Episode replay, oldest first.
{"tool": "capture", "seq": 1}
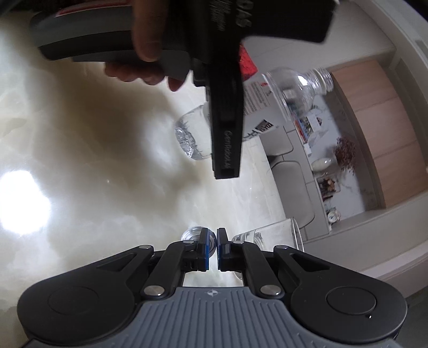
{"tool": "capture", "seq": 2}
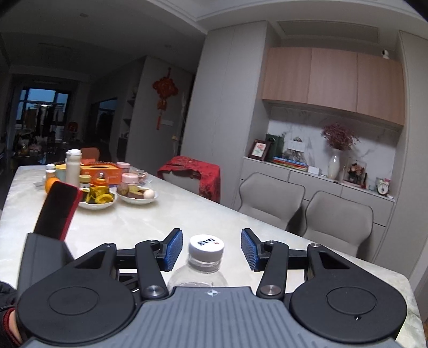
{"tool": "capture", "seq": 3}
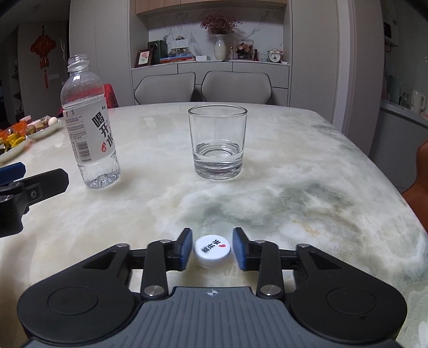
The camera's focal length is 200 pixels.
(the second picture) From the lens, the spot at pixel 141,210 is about 663 mm away.
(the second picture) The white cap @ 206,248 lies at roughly 137 mm from the camera.
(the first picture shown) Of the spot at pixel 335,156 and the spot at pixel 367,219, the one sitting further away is the spot at pixel 335,156.
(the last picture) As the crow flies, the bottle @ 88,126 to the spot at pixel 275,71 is 1394 mm.
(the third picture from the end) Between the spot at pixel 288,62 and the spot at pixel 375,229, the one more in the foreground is the spot at pixel 375,229.
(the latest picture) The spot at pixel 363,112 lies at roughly 1005 mm from the camera.
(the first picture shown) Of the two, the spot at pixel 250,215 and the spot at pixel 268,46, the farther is the spot at pixel 268,46.
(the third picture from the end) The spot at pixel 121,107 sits 144 mm from the camera.
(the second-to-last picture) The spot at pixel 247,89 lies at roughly 1552 mm from the camera.
